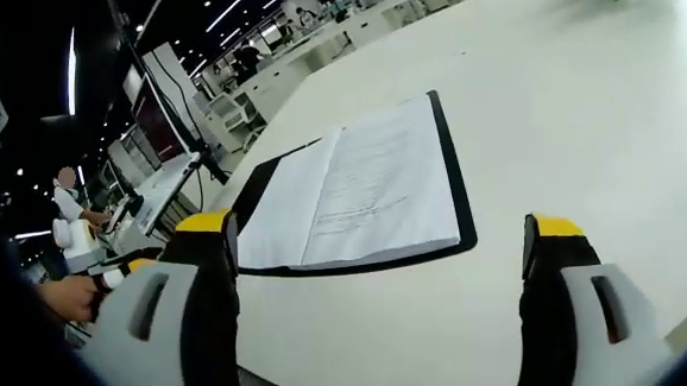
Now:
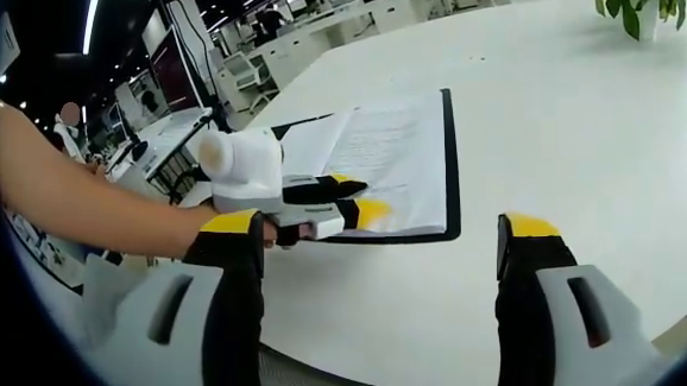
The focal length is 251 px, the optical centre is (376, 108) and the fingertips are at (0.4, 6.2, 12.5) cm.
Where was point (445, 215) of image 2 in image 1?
[456, 225]
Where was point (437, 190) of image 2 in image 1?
[443, 200]
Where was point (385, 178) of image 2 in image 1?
[385, 195]
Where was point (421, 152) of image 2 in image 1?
[418, 162]
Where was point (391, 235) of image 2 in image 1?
[403, 256]
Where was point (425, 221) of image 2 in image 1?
[437, 235]
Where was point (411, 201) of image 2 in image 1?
[417, 215]
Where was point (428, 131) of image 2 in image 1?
[422, 138]
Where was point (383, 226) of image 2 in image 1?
[392, 247]
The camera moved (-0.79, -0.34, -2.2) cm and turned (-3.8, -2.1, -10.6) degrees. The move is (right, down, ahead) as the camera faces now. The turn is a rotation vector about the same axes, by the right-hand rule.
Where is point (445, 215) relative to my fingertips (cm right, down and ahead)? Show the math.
In image 1: (456, 225)
Lens distortion: too large to triangulate
Depth by eye ≈ 23.7 cm
Right of the camera ≈ 7.1 cm
Down from the camera ≈ 11.1 cm
Offset = (right, down, depth) − fingertips = (7.1, 11.1, 23.7) − (0.4, 6.2, 12.5) = (6.7, 4.9, 11.2) cm
Is that point where the fingertips would close? no
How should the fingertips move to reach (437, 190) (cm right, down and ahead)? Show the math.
In image 1: (443, 200)
Lens distortion: small
Corrected for the turn = (443, 200) rotated by (3.8, 2.1, 10.6) degrees = (435, 194)
Disparity in y = 194 − 190 = 4 px, too small to triangulate
Depth by eye ≈ 26.8 cm
Right of the camera ≈ 7.0 cm
Down from the camera ≈ 9.3 cm
Offset = (right, down, depth) − fingertips = (7.0, 9.3, 26.8) − (0.4, 6.2, 12.5) = (6.6, 3.1, 14.3) cm
Is that point where the fingertips would close? no
